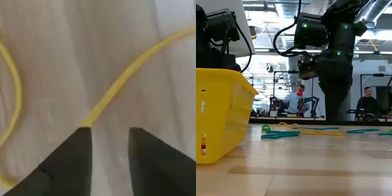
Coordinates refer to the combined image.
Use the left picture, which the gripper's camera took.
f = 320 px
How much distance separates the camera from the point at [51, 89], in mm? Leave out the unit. 132
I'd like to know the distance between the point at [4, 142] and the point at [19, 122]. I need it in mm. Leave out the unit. 12
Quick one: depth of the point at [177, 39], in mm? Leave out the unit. 127
